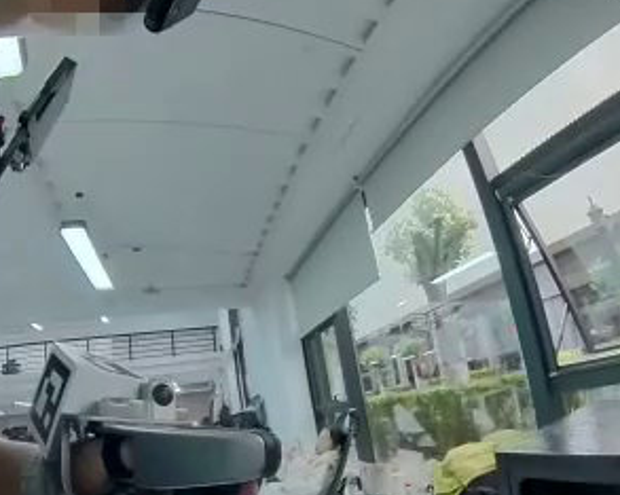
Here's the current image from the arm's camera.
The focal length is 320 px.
* **the spot at pixel (616, 278) camera depth:** 90 centimetres
* **the spot at pixel (284, 314) camera depth:** 349 centimetres
* **the spot at pixel (411, 125) camera depth:** 180 centimetres
* **the spot at pixel (134, 276) camera depth:** 354 centimetres
* **the spot at pixel (134, 392) camera depth:** 21 centimetres
* **the spot at pixel (132, 85) camera depth:** 174 centimetres
* **point-to-point distance the spot at pixel (527, 286)–the spot at pixel (132, 85):** 221 centimetres
* **distance from the spot at pixel (134, 276) to the spot at pixel (284, 314):** 177 centimetres
